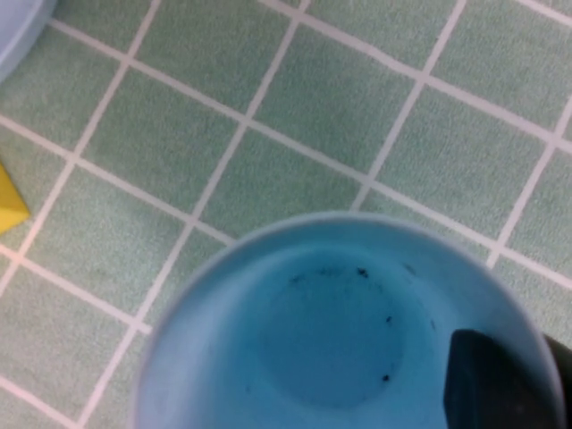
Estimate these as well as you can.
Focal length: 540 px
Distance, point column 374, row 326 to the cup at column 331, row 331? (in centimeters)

1.4 centimeters.

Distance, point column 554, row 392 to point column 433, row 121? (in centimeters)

13.7 centimeters.

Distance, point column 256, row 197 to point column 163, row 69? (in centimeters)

6.4 centimeters.

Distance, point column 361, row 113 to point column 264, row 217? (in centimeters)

5.6 centimeters.

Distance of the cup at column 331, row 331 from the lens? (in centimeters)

18.0 centimeters.

